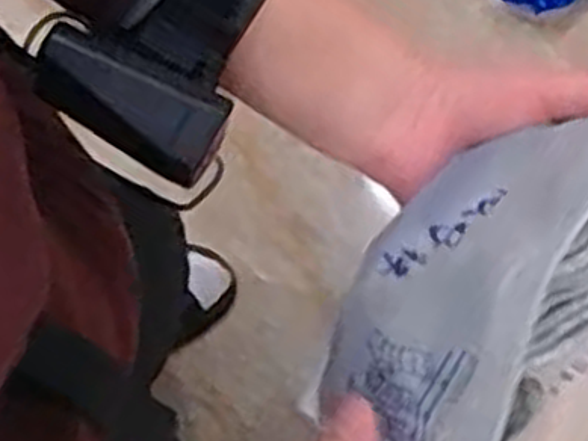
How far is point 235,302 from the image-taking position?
1359 millimetres

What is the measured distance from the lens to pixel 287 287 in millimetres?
1355

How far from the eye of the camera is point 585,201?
0.343 metres

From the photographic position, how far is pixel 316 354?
1.338 metres

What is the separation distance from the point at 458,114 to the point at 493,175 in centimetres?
3.2

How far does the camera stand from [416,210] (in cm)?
39.3

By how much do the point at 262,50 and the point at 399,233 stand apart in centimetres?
8.5

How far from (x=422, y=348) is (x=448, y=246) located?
0.047 m

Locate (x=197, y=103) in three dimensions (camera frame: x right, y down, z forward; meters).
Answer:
(-0.034, -0.042, 0.384)

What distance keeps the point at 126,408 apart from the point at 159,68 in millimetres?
150

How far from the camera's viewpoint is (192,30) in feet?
1.285

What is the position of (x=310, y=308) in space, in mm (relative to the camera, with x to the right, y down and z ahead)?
(23, 111, 1352)

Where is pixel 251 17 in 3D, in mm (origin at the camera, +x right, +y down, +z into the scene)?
(-15, -75, 390)

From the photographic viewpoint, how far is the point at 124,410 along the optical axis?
0.453 metres

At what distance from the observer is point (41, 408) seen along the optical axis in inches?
15.62

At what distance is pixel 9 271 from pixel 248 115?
110.5 centimetres

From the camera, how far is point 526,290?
1.108 feet
